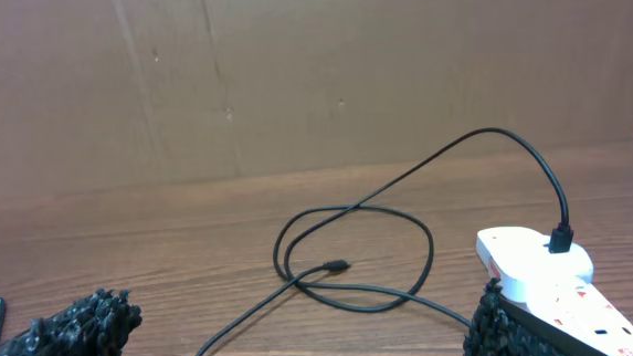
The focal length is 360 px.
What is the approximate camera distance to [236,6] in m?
0.540

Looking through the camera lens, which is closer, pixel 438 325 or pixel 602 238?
pixel 438 325

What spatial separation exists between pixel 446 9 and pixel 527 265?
15.72 inches

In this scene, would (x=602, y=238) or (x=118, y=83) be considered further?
(x=118, y=83)

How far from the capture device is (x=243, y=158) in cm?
63.9

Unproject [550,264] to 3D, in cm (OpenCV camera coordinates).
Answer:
(18.2, 6.7, 28.4)

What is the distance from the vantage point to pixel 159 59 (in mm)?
576

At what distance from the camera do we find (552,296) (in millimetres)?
285

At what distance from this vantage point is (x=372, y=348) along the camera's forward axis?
11.64 inches

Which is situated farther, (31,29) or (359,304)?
(31,29)

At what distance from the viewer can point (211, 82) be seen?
0.587m

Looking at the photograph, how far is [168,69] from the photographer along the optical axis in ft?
1.908

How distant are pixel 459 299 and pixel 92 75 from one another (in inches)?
25.19

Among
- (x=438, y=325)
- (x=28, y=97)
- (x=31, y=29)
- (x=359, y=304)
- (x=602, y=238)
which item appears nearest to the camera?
(x=438, y=325)

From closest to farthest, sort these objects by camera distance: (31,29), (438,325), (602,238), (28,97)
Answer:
(438,325) < (602,238) < (31,29) < (28,97)

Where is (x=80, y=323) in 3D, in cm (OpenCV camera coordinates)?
(-5.0, 3.0, 7.2)

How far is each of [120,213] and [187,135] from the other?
0.171 metres

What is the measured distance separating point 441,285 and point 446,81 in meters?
0.348

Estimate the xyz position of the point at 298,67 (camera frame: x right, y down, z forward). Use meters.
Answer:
(-0.029, -0.175, 0.573)

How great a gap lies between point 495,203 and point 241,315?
0.346m

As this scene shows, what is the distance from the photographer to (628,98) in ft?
1.878

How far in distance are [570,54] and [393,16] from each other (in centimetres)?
27.2

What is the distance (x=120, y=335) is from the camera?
8.9 centimetres
